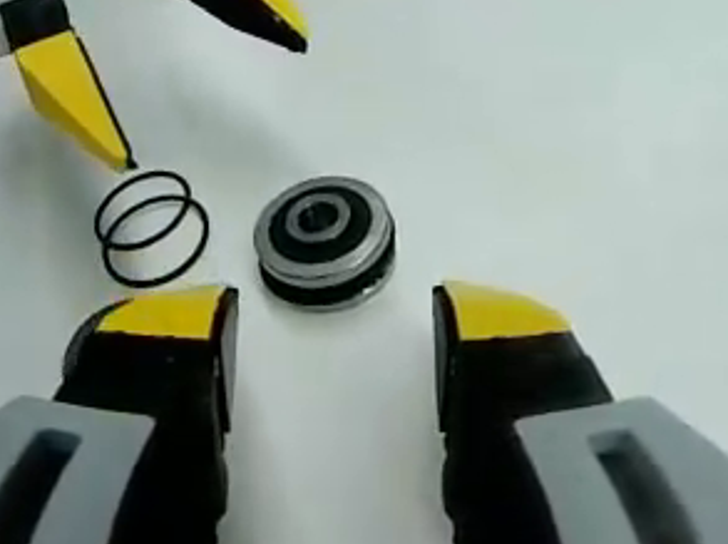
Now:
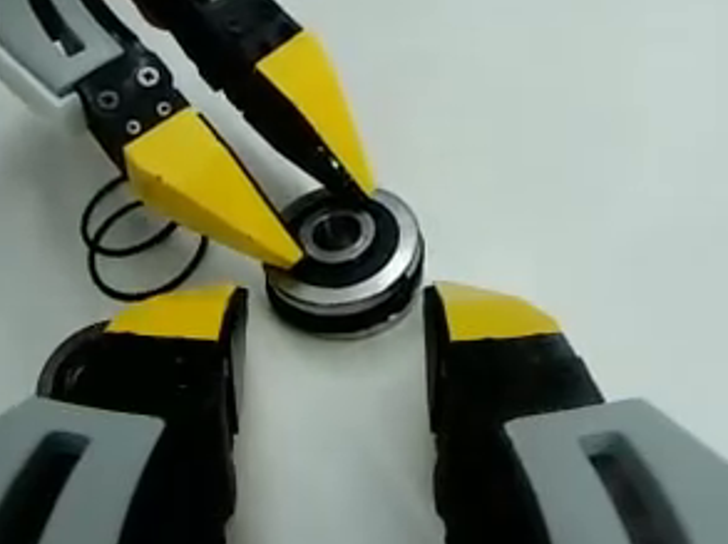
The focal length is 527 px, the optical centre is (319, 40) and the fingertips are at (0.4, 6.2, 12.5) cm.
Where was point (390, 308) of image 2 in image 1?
[366, 281]
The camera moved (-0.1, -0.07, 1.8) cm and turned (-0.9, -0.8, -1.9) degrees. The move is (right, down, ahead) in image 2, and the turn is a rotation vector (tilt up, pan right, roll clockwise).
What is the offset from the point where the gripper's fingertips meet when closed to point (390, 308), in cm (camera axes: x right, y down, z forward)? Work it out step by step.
Match in image 1: (366, 281)
Lens distortion: too large to triangulate
Depth by eye ≈ 11.9 cm
Right of the camera ≈ 1.8 cm
Down from the camera ≈ 6.7 cm
Offset = (right, down, depth) - fingertips = (1.8, 6.7, 11.9) - (0.4, 6.2, 12.5) = (1.4, 0.5, -0.6) cm
Between the fingers? yes
